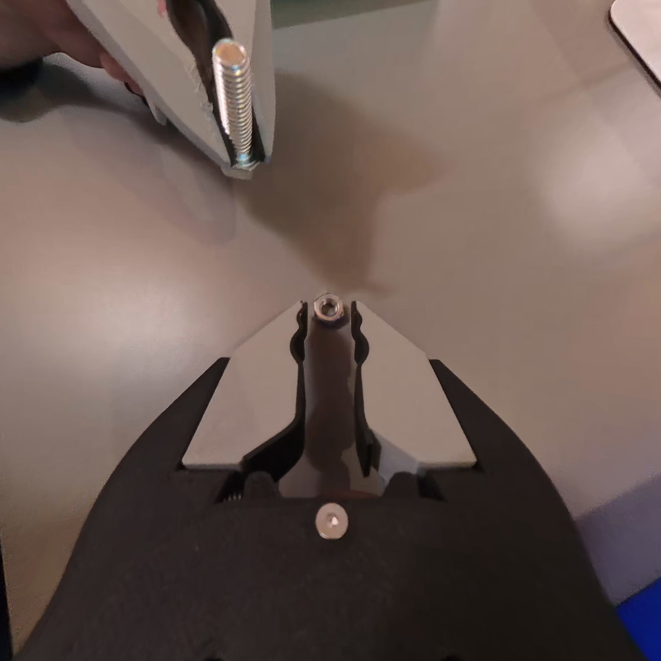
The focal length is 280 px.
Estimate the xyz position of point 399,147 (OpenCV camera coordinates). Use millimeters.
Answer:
(50, -131, 199)

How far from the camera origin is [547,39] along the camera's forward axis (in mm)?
235

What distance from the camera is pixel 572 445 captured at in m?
0.15

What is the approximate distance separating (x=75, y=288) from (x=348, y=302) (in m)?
0.16

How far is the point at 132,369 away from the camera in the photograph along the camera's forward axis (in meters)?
0.15

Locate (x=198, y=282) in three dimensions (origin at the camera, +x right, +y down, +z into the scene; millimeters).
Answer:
(-79, -29, 166)

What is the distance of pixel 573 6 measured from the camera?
24.7 cm

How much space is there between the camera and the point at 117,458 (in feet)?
0.46

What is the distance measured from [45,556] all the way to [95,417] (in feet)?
0.21

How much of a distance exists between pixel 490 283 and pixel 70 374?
24.9 centimetres

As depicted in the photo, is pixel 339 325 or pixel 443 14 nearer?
pixel 339 325

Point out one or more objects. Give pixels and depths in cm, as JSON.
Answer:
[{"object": "table", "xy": [501, 214], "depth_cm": 19.0}, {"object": "nut", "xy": [327, 308], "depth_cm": 16.5}]

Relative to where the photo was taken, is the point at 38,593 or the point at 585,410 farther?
the point at 585,410

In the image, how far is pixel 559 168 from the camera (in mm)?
202

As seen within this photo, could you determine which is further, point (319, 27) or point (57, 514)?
point (319, 27)

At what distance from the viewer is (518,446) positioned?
0.07 metres

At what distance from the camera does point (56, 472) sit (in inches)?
5.41

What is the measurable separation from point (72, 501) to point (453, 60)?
38.5cm
